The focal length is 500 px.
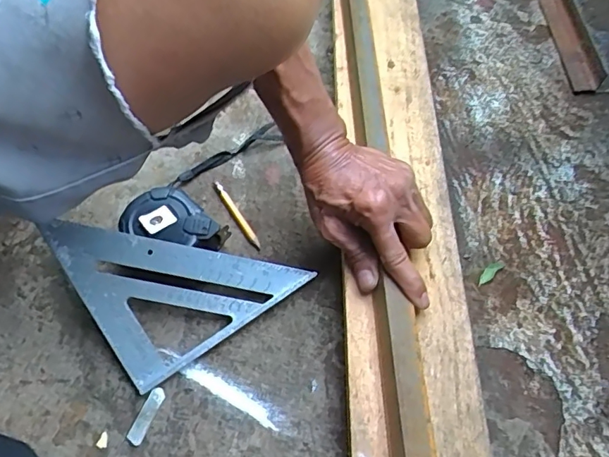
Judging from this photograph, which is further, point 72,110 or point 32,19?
point 72,110

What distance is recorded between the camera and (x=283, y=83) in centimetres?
37.7

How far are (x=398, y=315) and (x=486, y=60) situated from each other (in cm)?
39.0

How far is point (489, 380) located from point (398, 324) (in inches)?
4.25

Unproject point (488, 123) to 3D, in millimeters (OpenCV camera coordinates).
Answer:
(207, -118, 560)

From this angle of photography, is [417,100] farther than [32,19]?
Yes

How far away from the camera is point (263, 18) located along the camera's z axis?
7.86 inches

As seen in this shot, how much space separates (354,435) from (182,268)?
0.201 meters

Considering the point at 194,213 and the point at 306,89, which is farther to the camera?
the point at 194,213

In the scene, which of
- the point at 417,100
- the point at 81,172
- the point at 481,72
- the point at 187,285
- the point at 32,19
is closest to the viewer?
the point at 32,19

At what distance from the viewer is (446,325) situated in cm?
40.8

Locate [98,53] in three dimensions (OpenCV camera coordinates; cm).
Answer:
(-8.2, -6.9, 19.6)

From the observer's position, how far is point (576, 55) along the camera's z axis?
609 mm

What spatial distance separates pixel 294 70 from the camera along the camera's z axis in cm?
37.8

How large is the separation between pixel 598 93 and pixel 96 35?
0.586m

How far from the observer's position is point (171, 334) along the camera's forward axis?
0.446m

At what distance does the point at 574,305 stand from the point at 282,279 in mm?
271

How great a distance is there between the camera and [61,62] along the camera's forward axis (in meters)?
0.209

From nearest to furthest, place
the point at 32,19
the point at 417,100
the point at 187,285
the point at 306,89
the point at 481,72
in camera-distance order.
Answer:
the point at 32,19, the point at 306,89, the point at 187,285, the point at 417,100, the point at 481,72

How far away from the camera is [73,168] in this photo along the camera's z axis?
0.915 ft

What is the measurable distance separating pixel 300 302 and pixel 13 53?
0.314m

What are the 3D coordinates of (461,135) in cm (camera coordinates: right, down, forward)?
(17.5, -10.4, 55.5)

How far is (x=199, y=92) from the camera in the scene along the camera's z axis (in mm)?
231
